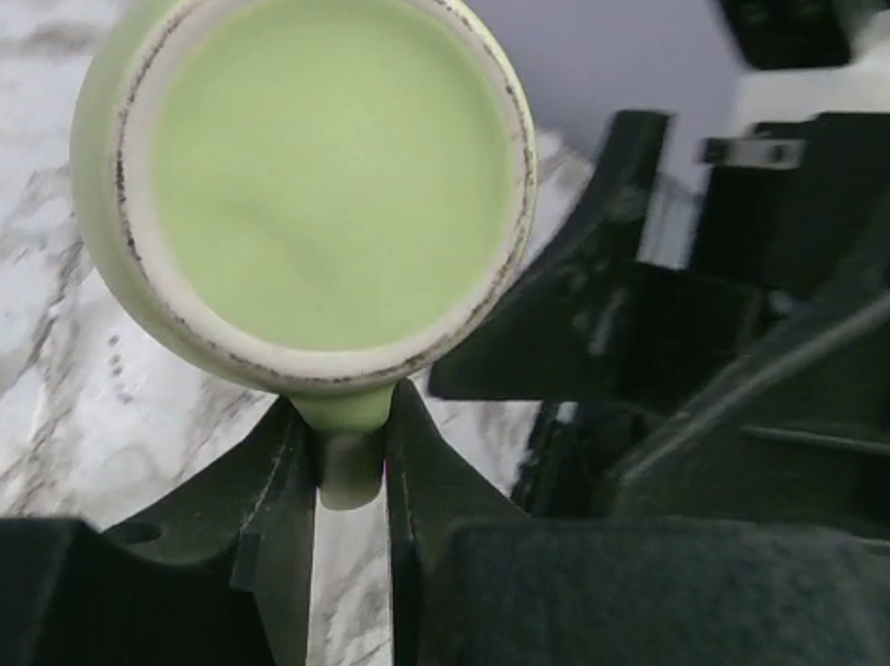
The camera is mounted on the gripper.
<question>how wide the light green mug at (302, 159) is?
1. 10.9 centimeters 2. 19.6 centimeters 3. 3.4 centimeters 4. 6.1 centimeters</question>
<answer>4</answer>
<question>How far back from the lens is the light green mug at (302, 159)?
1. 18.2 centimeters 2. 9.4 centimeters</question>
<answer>2</answer>
